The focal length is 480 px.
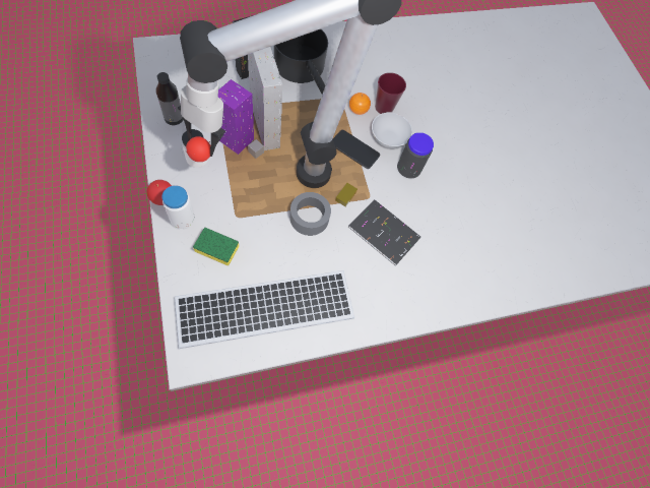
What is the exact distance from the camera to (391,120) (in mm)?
1469

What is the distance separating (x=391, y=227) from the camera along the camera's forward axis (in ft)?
4.348

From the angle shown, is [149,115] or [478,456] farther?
[478,456]

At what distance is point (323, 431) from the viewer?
1764mm

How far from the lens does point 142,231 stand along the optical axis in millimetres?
2010

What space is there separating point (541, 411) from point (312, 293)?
123.9cm

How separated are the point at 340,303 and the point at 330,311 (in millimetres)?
34

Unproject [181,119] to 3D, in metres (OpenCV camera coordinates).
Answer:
(-0.422, -0.365, 1.395)

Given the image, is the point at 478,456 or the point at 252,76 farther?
the point at 478,456

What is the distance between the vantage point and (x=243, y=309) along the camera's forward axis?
46.44 inches

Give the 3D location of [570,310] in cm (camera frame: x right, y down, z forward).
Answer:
(107.4, 29.1, 208.0)

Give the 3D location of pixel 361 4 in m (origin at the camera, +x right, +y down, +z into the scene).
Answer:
(0.063, -0.421, 0.835)

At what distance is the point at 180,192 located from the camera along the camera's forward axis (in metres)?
1.171

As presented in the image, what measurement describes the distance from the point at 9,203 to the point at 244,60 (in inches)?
50.30

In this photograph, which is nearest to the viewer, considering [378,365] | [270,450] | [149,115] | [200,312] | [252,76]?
[200,312]

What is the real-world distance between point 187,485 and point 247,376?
0.411 m

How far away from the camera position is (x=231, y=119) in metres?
1.250

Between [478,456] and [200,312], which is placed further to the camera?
[478,456]

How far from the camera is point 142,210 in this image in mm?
2049

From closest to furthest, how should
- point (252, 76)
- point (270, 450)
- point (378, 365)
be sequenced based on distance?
point (252, 76)
point (270, 450)
point (378, 365)

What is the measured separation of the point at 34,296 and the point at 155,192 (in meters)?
0.986

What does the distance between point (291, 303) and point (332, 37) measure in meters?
0.957

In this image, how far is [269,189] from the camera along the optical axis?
1.344m
